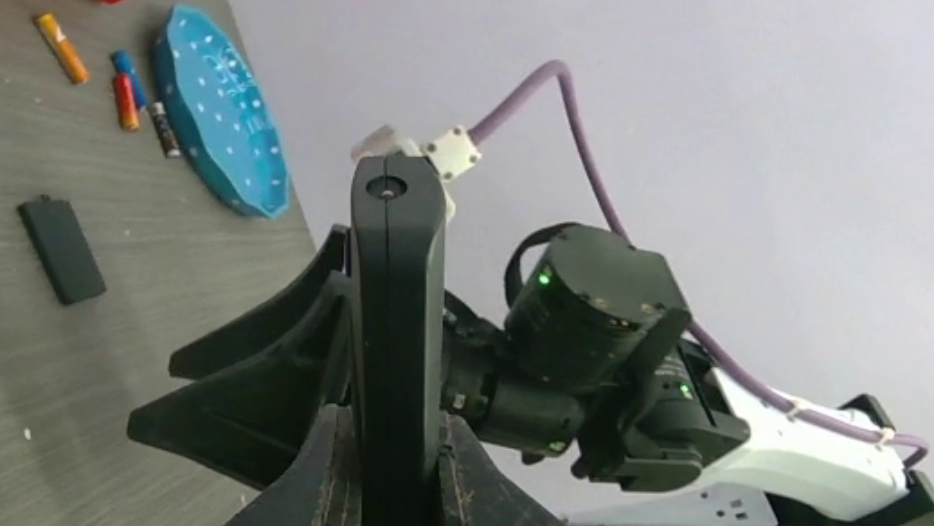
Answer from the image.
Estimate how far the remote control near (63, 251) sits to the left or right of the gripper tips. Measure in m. 0.184 meters left, roughly.
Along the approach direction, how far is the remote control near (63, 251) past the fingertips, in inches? About 7.8 inches.
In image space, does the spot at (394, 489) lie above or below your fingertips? In the image, the spot at (394, 489) is below the fingertips.
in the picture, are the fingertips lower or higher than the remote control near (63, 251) The fingertips are lower in the picture.
